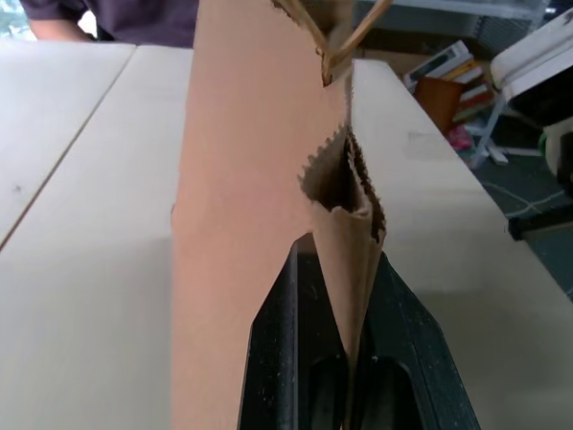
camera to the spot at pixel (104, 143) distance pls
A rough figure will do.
14 inches
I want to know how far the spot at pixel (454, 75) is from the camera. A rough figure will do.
52 inches
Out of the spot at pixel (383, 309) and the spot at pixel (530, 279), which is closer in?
the spot at pixel (383, 309)
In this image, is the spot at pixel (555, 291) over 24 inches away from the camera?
nope
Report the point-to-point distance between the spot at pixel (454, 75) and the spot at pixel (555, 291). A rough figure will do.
50 inches
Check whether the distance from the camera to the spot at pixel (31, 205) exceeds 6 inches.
yep
